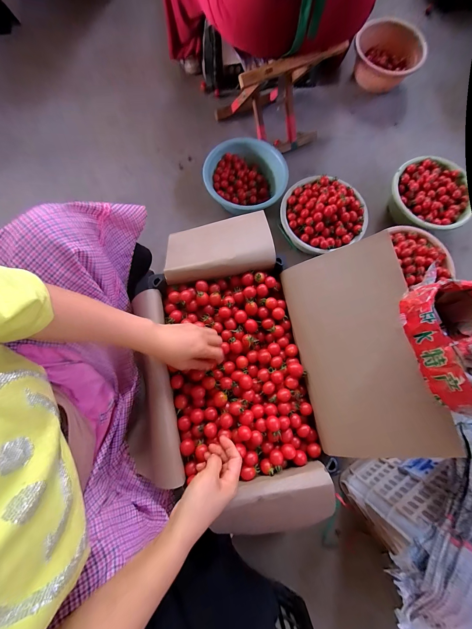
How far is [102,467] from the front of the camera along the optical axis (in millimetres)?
449

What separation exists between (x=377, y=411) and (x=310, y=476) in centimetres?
15.5

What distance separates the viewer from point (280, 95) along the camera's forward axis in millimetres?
754

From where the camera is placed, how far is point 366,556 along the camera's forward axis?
2.026ft

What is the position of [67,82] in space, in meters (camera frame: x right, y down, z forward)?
(-0.683, -0.943, 1.017)

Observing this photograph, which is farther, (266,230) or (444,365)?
(266,230)

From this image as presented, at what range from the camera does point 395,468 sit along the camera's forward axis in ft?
1.988

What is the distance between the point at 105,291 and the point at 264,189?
648 mm

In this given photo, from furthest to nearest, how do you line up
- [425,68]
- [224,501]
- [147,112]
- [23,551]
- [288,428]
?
1. [425,68]
2. [147,112]
3. [288,428]
4. [224,501]
5. [23,551]

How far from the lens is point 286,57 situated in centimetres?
62.1

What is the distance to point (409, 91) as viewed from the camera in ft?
3.332

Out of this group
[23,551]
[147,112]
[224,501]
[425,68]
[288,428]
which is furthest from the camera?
[425,68]

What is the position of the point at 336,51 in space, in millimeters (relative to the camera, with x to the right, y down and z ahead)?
(263, -689, 658)

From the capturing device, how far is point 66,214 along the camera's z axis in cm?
37.7

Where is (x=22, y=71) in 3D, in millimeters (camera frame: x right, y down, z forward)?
(-866, -987, 1019)

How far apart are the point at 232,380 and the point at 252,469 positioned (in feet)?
0.513

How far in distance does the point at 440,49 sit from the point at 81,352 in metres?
1.725

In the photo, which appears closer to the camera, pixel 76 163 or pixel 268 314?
pixel 268 314

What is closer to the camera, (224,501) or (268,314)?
(224,501)

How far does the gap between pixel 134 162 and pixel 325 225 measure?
744 millimetres

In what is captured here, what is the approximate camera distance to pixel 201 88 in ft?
3.176

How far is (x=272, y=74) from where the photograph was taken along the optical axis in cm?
64.0

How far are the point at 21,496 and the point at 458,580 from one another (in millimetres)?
589
